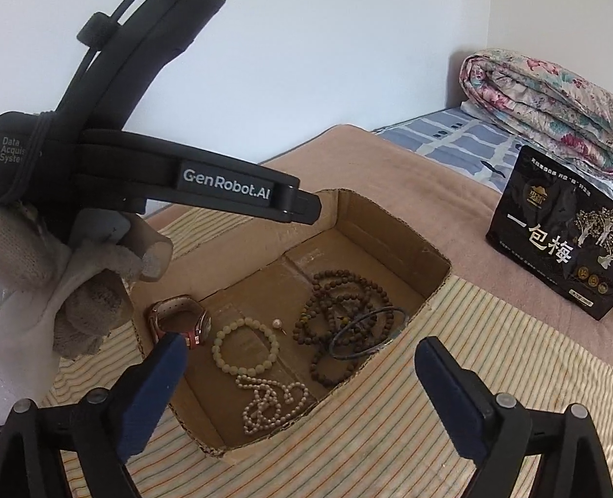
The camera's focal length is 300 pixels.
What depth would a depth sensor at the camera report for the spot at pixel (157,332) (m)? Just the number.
0.228
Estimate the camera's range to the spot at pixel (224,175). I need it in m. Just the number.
0.097
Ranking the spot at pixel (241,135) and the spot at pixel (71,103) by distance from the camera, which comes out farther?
spot at pixel (241,135)
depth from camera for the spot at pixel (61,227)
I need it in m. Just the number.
0.092
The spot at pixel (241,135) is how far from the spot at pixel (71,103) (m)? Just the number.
0.443
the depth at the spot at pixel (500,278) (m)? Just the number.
0.329
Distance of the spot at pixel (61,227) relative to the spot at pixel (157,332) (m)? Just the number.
0.161
